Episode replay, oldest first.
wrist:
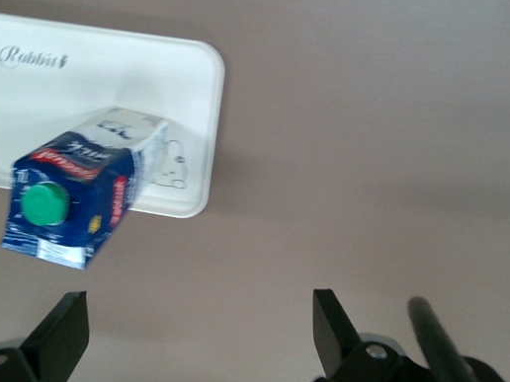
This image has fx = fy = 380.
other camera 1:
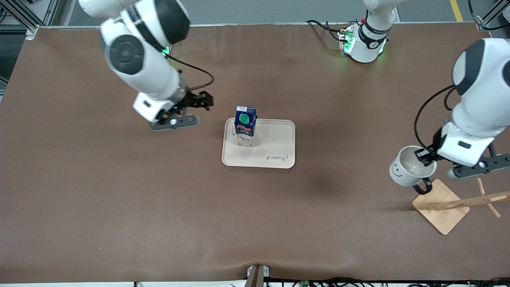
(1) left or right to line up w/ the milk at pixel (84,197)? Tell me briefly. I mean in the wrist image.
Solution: Left, I think.
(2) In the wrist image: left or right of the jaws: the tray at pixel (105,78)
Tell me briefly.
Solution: Left, I think.
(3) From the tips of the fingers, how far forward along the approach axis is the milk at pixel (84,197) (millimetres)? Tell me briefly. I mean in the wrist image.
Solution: The milk at pixel (84,197) is 129 mm ahead.
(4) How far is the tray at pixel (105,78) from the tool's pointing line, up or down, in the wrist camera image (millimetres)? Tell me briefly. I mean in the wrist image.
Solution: Around 119 mm up, I think.
